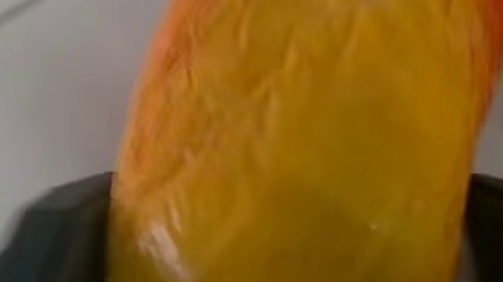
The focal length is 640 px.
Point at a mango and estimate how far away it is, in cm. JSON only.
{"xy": [304, 164], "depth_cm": 6.9}
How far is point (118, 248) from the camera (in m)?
0.078
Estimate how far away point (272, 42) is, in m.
0.074
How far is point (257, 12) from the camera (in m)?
0.075
